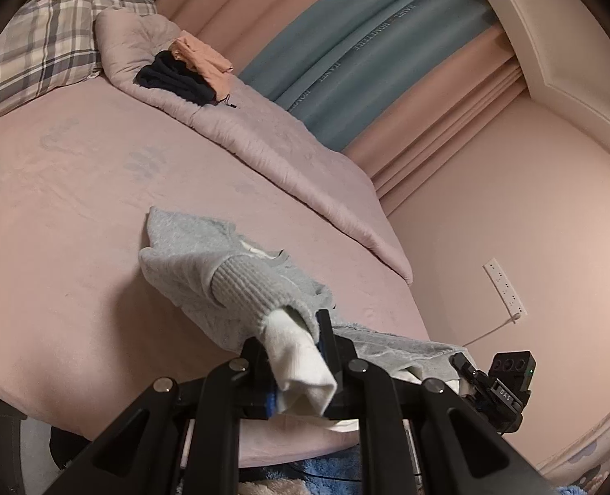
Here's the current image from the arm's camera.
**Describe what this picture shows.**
A black gripper holds a grey and white garment over a pink bed, with a rolled-back quilt, folded clothes and curtains behind it.

**Report the depth value at point (202, 366). (in centimetres) Answer in JSON.**
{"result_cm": 29.6}

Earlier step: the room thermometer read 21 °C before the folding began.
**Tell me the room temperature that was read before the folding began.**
21 °C

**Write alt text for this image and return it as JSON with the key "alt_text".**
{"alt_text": "Wrist camera view of a black gripper grasping a grey garment on a pink bed"}

**Which is nearer in depth, the peach garment at pixel (205, 60) or point (132, 195)? Answer in JSON.**
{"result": "point (132, 195)"}

**Give me the depth of point (408, 133). (in centimetres) Answer in JSON.**
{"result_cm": 163.3}

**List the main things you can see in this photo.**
Bed, clothes, quilt, plaid fabric, curtains, power strip, robot grippers

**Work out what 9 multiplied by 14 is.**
9 multiplied by 14 is 126.

